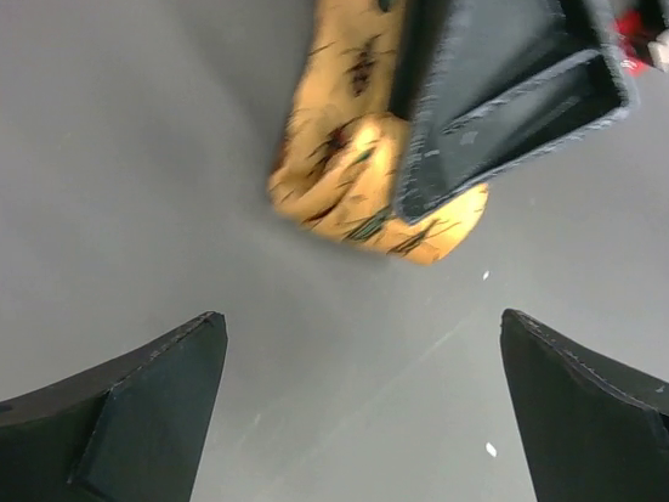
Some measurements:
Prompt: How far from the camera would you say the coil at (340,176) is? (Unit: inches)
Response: 6.7 inches.

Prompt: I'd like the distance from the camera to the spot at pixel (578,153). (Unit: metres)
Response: 0.258 metres.

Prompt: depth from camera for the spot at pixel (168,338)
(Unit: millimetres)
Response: 121 millimetres.

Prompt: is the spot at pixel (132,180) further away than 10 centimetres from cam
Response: Yes.

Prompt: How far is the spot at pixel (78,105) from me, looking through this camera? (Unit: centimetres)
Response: 18.8 centimetres.

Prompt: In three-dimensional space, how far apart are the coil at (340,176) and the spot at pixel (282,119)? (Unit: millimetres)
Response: 57 millimetres.

